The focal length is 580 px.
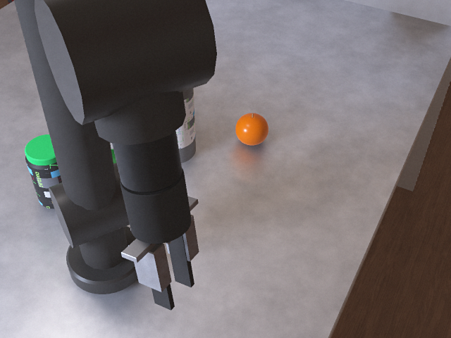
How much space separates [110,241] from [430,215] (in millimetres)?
1319

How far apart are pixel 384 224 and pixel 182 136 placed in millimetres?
994

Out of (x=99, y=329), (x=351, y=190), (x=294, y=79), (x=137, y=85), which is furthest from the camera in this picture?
(x=294, y=79)

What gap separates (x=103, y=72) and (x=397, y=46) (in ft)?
4.050

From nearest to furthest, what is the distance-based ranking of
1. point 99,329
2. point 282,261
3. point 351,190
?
point 99,329 < point 282,261 < point 351,190

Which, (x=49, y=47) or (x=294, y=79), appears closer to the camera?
(x=49, y=47)

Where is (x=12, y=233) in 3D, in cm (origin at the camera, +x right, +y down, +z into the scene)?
(-38.4, 11.6, 104.1)

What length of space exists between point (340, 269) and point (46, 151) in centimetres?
54.8

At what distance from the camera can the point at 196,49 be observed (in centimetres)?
42.6

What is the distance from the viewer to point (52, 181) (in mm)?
1026

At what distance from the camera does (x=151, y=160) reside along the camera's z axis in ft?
1.566

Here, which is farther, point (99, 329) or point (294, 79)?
point (294, 79)

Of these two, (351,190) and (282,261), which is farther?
(351,190)

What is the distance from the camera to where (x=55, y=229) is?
1.048 meters

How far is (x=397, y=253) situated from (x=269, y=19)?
81.8cm

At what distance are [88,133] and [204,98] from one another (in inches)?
24.24

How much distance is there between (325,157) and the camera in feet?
3.895

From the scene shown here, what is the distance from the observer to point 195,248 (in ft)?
1.920

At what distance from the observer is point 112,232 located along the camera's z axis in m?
0.895

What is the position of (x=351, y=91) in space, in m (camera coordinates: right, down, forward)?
(0.295, -0.182, 1.349)

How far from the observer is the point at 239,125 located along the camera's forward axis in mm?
1181

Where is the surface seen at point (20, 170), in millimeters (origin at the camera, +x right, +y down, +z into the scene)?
(-411, 4, 1155)

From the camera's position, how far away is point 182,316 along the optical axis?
0.921m
